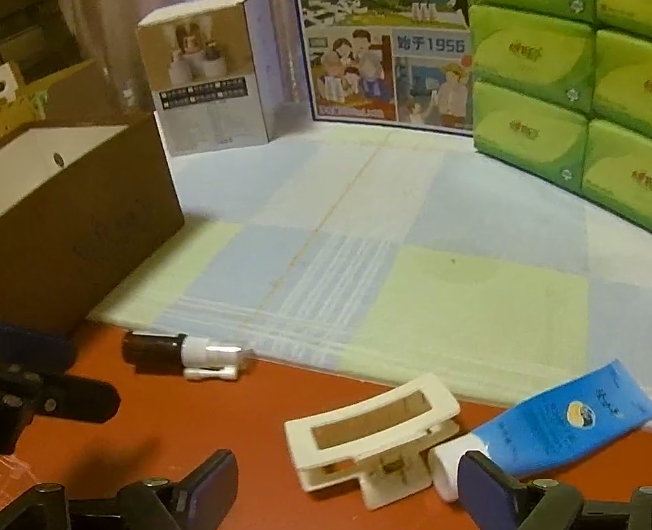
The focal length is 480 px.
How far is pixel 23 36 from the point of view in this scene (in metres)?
1.496

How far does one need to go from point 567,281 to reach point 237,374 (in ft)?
0.791

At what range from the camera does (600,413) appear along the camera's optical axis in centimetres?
22.9

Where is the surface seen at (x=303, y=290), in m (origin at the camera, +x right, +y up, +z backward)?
(-0.017, -0.018, -0.356)

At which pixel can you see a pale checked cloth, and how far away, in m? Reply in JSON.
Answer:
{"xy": [413, 257], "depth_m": 0.369}

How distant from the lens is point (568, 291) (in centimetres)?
31.8

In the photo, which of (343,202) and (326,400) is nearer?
(326,400)

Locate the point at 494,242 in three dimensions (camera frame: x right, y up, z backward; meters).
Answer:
(0.133, 0.020, -0.373)

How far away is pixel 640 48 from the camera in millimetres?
289

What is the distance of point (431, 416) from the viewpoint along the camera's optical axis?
0.744 ft

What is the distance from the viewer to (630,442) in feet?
0.712

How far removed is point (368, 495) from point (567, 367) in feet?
0.481

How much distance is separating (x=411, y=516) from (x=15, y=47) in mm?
2039

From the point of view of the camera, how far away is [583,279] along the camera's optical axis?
0.324 m

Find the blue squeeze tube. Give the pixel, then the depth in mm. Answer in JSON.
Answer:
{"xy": [556, 423], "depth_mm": 225}

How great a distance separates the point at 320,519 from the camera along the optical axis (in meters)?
0.216

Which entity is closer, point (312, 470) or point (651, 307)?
point (312, 470)

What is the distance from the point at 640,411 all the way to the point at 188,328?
0.302 meters

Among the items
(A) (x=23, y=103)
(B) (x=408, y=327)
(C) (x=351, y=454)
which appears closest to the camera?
(C) (x=351, y=454)
